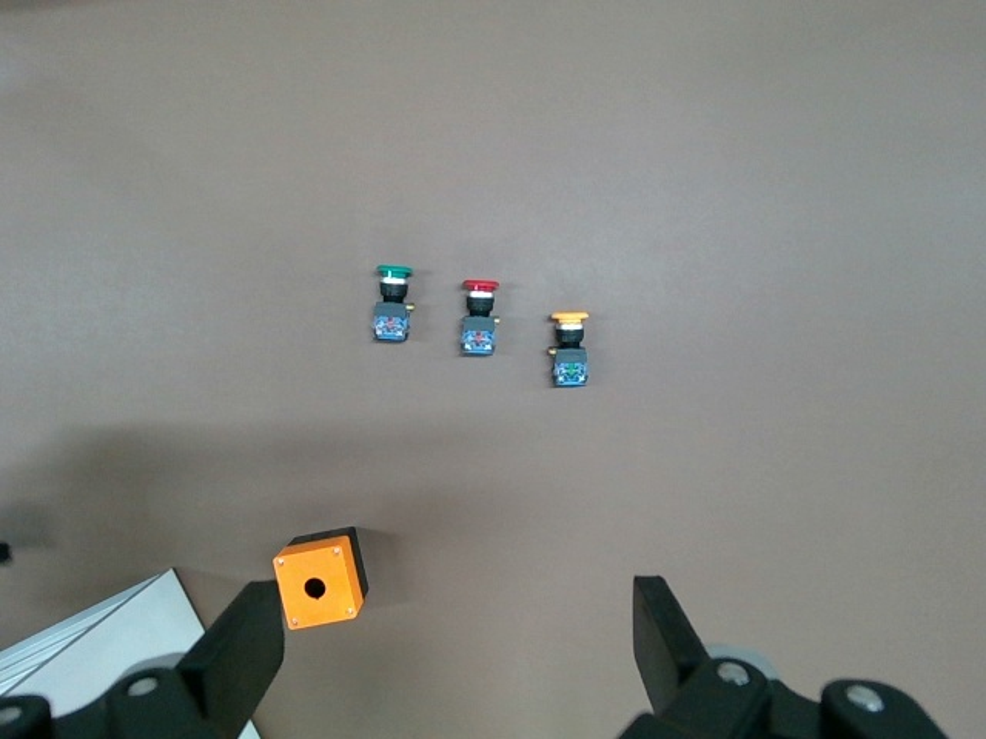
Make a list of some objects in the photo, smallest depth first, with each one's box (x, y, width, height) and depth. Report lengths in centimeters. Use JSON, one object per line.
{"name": "orange cube", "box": [273, 527, 95, 103], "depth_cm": 60.5}
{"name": "small blue black figurine", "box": [373, 265, 41, 77], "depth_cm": 61.7}
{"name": "small blue black figurine", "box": [461, 279, 38, 77], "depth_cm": 61.9}
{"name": "small blue black figurine", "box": [548, 311, 41, 75], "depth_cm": 62.1}

